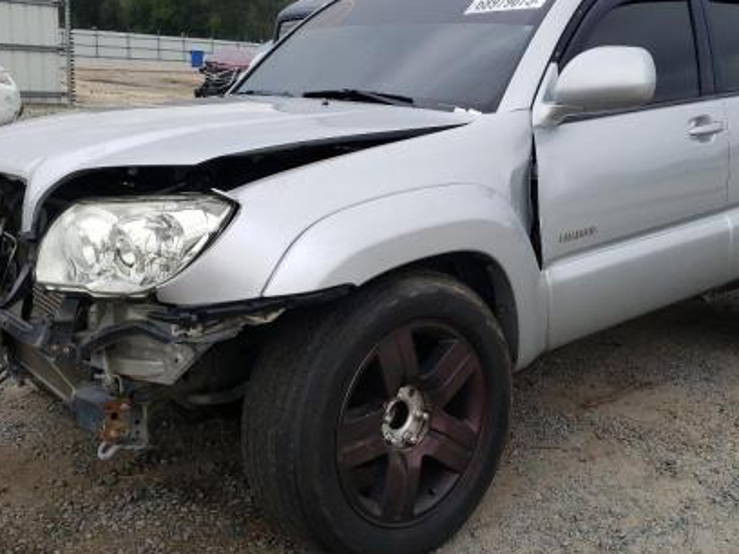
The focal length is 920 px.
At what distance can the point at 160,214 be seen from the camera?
7.75ft

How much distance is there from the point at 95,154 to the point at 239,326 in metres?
0.61

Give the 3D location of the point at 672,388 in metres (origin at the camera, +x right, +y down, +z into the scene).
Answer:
(1.40, 0.51, 4.16)

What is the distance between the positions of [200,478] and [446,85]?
1.63 m

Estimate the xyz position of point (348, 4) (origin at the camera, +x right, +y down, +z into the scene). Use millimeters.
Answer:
(-90, -1219, 4166)

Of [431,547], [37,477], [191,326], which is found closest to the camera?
[191,326]

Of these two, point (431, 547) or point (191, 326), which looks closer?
point (191, 326)

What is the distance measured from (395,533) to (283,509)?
0.38 m

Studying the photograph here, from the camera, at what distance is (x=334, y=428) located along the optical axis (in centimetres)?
246

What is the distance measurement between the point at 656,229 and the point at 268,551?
182 cm

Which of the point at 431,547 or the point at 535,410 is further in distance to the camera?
the point at 535,410

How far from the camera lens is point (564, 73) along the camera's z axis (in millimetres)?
2933

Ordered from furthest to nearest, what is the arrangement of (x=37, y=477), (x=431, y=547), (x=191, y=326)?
1. (x=37, y=477)
2. (x=431, y=547)
3. (x=191, y=326)

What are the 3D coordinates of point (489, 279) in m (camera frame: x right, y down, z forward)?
(0.39, 0.01, 2.96)

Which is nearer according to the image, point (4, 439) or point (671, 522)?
point (671, 522)

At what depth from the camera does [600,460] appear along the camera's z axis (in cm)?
343

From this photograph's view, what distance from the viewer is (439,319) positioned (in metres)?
2.65

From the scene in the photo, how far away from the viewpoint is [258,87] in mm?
3953

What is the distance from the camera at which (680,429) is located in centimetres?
369

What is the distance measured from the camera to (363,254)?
2.42 meters

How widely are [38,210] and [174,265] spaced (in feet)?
1.50

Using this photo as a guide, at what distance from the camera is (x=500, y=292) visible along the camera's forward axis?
9.63 ft

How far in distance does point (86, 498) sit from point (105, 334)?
1022mm
